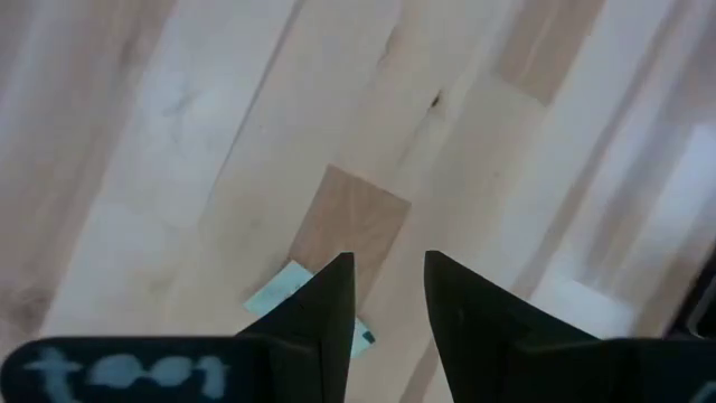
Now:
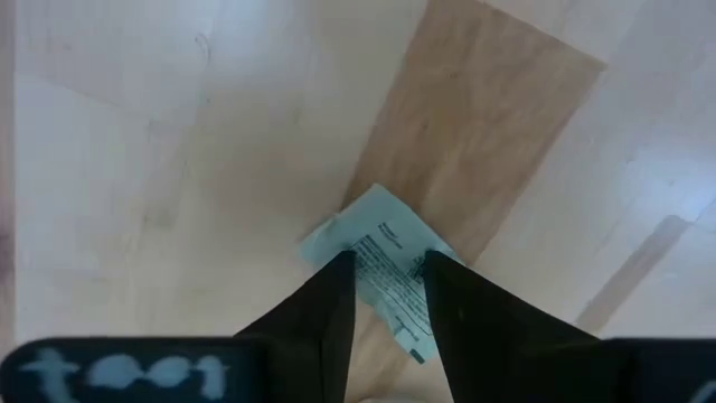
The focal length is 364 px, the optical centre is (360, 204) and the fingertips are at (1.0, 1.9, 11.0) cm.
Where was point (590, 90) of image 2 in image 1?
[406, 215]
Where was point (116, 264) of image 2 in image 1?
[127, 321]
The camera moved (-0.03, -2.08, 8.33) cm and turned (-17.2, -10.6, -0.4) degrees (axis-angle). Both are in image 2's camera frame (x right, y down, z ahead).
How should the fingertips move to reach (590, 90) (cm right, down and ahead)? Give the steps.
Same point in image 1: (406, 215)
Lens distortion: small
With the camera's turn undone = (406, 215) rotated by (17.2, 10.6, 0.4) degrees = (481, 102)
Shift in x = 481 - 590 = -109 px
Pixels from centre = 481 - 360 = 121 px
Depth = (focal length * move right - pixels from centre * move ahead) / shift = (364 * (-0.03) - 121 * 8.33) / (-109) = (-10.92 - 1007.93) / (-109) = -1018.85 / (-109) = 9.3 cm
Right of the camera = (x - centre x) * depth / focal length = (590 - 360) * 9.3 / 364 = 5.9 cm
Down from the camera = (y - centre y) * depth / focal length = (90 - 204) * 9.3 / 364 = -2.9 cm
From the fingertips = (right, down, depth) - fingertips = (5.9, -2.9, 9.3) - (1.0, 1.9, 11.0) = (4.9, -4.8, -1.7) cm
Between the fingers? no
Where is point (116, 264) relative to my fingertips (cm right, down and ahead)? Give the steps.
Same point in image 1: (127, 321)
Lens distortion: small
With the camera's turn undone = (127, 321) rotated by (17.2, 10.6, 0.4) degrees = (220, 201)
Shift in x = 220 - 116 = 104 px
Pixels from centre = 220 - 360 = -140 px
Depth = (focal length * move right - pixels from centre * move ahead) / shift = (364 * (-0.03) - (-140) * 8.33) / 104 = (-10.92 - (-1166.2)) / 104 = 1155.28 / 104 = 11.1 cm
Right of the camera = (x - centre x) * depth / focal length = (116 - 360) * 11.1 / 364 = -7.4 cm
Down from the camera = (y - centre y) * depth / focal length = (264 - 204) * 11.1 / 364 = 1.8 cm
From the fingertips = (right, down, depth) - fingertips = (-7.4, 1.8, 11.1) - (1.0, 1.9, 11.0) = (-8.4, -0.1, 0.1) cm
Between the fingers? no
